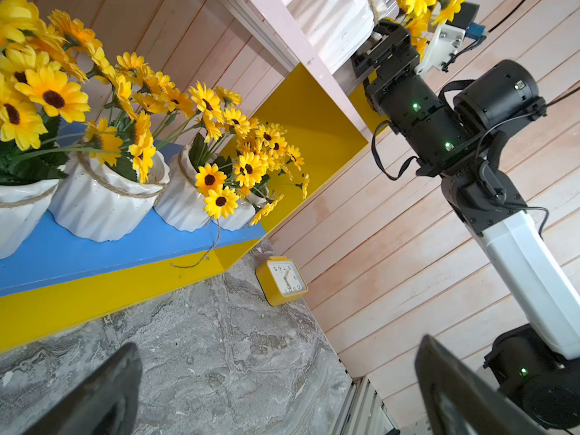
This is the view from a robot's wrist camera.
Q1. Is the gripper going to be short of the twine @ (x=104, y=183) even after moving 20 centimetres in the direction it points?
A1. No

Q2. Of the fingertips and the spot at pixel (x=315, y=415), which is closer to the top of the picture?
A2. The fingertips

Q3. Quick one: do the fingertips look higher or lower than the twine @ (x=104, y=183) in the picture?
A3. Lower

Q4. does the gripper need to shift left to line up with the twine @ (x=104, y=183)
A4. Yes

